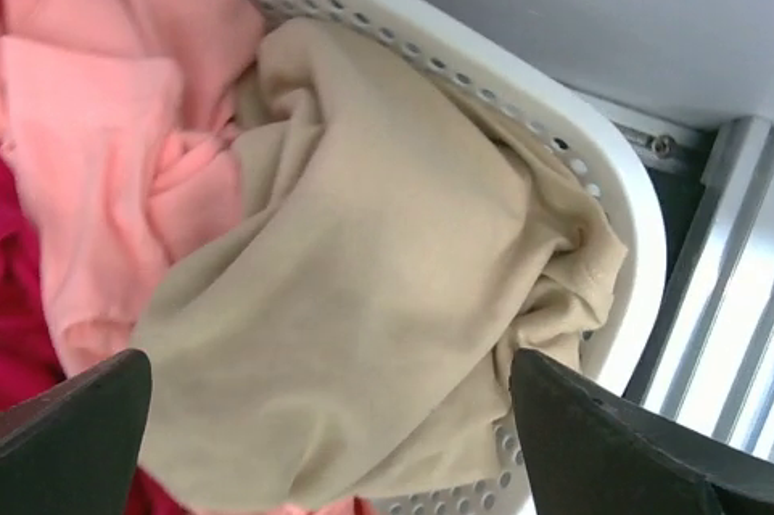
Which half of the picture would contain the part of the white slotted basket located at (x=639, y=263), left or right, after a flip that keeps the top and bottom edges where they are? left
Counting everything to the gripper's right as seen by the camera, is the ribbed metal rail located at (x=771, y=303) one of the things counted? yes
Which side of the gripper, left or right, faces toward the ribbed metal rail located at (x=771, y=303) in the camera image? right
